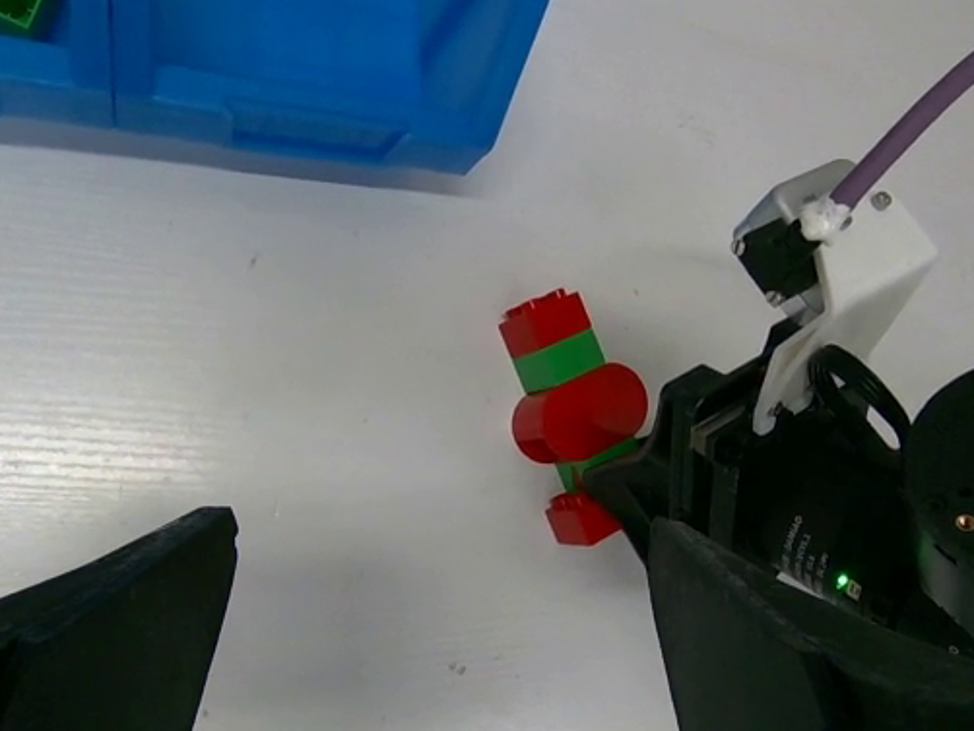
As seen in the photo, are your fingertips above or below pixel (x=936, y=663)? Above.
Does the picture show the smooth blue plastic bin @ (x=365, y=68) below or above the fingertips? Above.
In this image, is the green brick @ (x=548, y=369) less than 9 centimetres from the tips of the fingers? No
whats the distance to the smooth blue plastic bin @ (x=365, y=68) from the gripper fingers About 11.7 inches.
